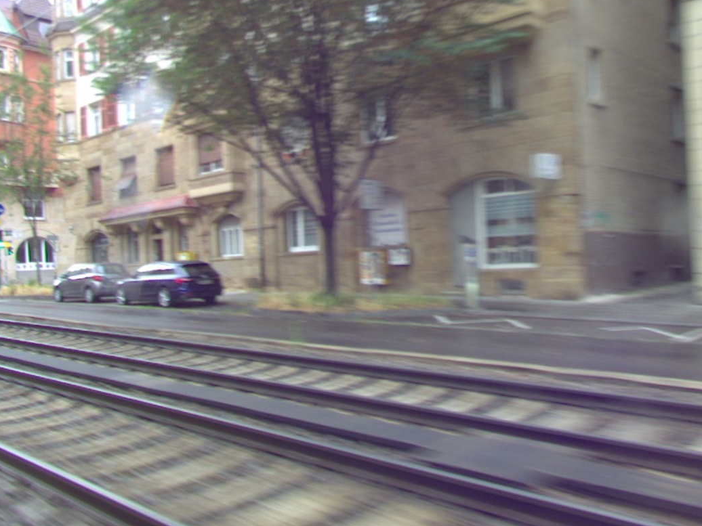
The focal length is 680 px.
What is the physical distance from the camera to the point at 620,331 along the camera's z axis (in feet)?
39.8

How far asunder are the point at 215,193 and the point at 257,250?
9.52 ft

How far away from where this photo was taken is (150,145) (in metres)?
31.2

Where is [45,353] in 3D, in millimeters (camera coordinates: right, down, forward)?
(-5358, 1538, 12350)

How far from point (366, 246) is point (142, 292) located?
7.50m

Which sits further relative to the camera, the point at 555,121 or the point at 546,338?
the point at 555,121

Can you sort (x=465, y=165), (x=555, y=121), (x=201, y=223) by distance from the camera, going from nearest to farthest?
(x=555, y=121), (x=465, y=165), (x=201, y=223)

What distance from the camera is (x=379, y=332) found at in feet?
45.5

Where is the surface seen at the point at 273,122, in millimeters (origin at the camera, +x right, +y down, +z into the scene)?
(-2279, -4088, 20313)

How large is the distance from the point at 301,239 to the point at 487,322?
11.3 meters

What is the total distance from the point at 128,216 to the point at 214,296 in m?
12.1

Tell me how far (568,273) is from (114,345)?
1062 centimetres

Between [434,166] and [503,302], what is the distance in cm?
457

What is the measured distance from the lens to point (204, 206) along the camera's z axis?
27673 mm

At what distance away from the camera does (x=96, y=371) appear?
1020cm

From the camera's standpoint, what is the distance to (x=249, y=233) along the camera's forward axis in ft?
85.3

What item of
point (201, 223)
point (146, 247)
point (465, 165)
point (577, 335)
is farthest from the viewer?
point (146, 247)

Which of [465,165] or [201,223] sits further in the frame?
[201,223]

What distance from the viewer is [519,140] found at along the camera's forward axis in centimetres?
1758

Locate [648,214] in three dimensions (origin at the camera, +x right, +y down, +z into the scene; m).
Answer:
(9.11, -1.45, 20.03)

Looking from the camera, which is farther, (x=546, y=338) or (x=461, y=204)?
(x=461, y=204)

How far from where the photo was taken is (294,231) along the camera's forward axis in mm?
25342

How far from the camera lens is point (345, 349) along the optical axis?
11409mm
